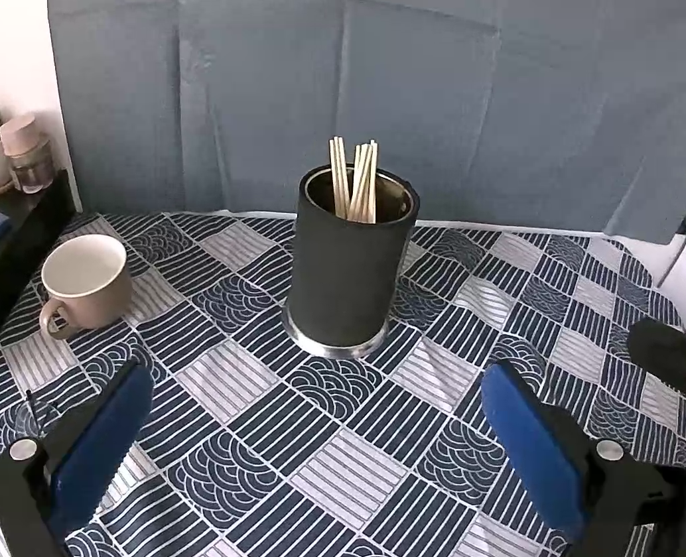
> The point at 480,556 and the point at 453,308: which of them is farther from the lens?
the point at 453,308
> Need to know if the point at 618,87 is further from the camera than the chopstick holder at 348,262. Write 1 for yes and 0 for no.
1
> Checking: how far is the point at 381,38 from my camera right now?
42.6 cm
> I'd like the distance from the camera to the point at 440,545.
28.1 cm
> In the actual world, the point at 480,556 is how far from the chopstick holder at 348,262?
28.5 cm
